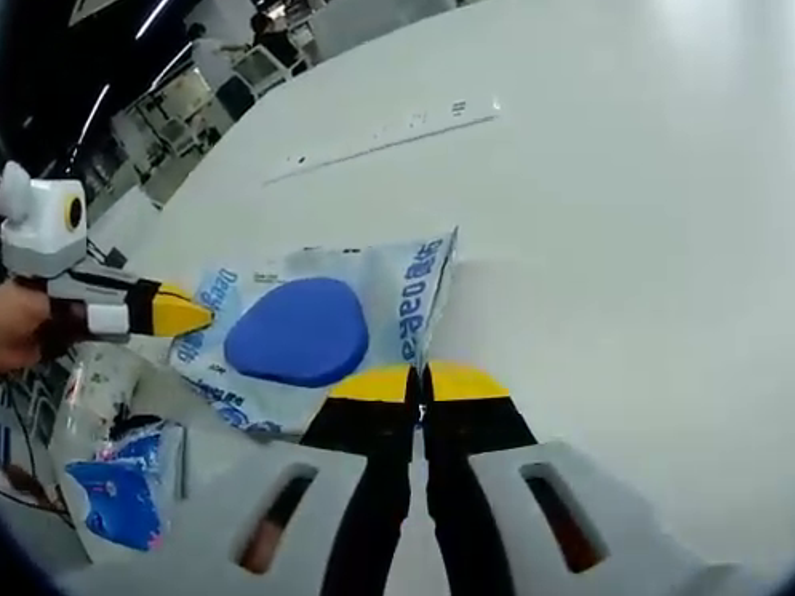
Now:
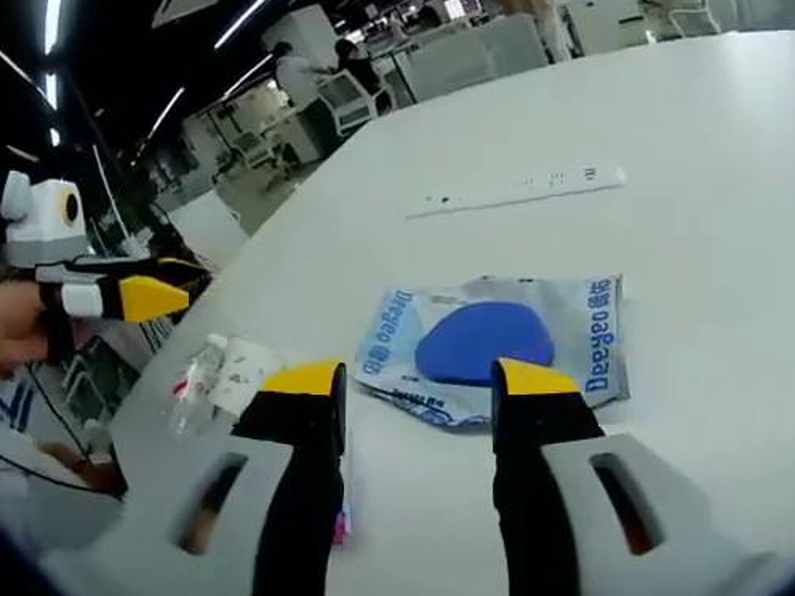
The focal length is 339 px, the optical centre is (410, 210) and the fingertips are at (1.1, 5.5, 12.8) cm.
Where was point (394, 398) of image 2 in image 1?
[201, 391]
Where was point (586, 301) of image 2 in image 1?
[405, 270]
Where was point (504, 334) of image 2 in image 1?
[317, 317]
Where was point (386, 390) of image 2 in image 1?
[194, 381]
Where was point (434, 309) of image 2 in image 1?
[255, 289]
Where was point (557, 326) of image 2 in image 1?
[371, 306]
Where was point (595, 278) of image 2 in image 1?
[427, 239]
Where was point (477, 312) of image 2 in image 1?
[293, 291]
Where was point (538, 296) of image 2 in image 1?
[359, 268]
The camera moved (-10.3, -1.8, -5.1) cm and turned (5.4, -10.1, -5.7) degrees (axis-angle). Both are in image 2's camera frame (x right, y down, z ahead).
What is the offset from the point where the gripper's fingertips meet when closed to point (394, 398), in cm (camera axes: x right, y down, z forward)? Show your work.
Same point in image 1: (201, 391)
Lens distortion: too large to triangulate
Depth by eye ~ 23.5 cm
Right of the camera ~ -1.3 cm
Down from the camera ~ 14.7 cm
Offset = (right, down, depth) - fingertips = (-1.3, 14.7, 23.5) - (1.1, 5.5, 12.8) = (-2.4, 9.2, 10.7) cm
If I closed now, would that point be between the fingertips? no
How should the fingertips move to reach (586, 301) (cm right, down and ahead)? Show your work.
Same point in image 1: (405, 270)
Lens distortion: too large to triangulate
Depth by eye ~ 21.5 cm
Right of the camera ~ 12.7 cm
Down from the camera ~ 6.6 cm
Offset = (right, down, depth) - fingertips = (12.7, 6.6, 21.5) - (1.1, 5.5, 12.8) = (11.6, 1.1, 8.7) cm
If I closed now, would that point be between the fingertips? no
